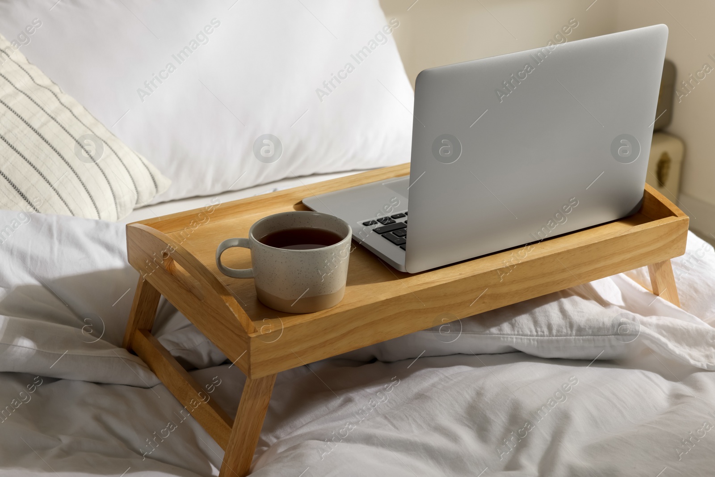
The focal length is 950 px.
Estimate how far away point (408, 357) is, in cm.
98.3
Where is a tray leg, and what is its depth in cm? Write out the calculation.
Pixel: (141, 311)
Endpoints: (128, 350), (151, 284)
Apparent size = √((151 - 128)² + (350 - 284)²) = 70 px
Real size ≈ 7.4 cm
Depth = focal length × real size / apparent size = 950 × 7.4 / 70 = 100.4 cm
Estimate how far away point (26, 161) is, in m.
1.09
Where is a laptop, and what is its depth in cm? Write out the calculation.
Pixel: (515, 153)
Endpoints: (355, 236), (661, 73)
Apparent size = √((661 - 355)² + (236 - 73)²) = 347 px
Real size ≈ 32.7 cm
Depth = focal length × real size / apparent size = 950 × 32.7 / 347 = 89.5 cm
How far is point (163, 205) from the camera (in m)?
1.27
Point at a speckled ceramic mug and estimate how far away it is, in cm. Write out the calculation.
Pixel: (295, 265)
Endpoints: (216, 255), (346, 268)
Apparent size = √((346 - 216)² + (268 - 255)²) = 131 px
Real size ≈ 11.5 cm
Depth = focal length × real size / apparent size = 950 × 11.5 / 131 = 83.4 cm
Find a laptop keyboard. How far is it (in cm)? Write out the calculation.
Pixel: (391, 228)
Endpoints: (366, 220), (406, 234)
Apparent size = √((406 - 366)² + (234 - 220)²) = 42 px
Real size ≈ 4.3 cm
Depth = focal length × real size / apparent size = 950 × 4.3 / 42 = 97.3 cm
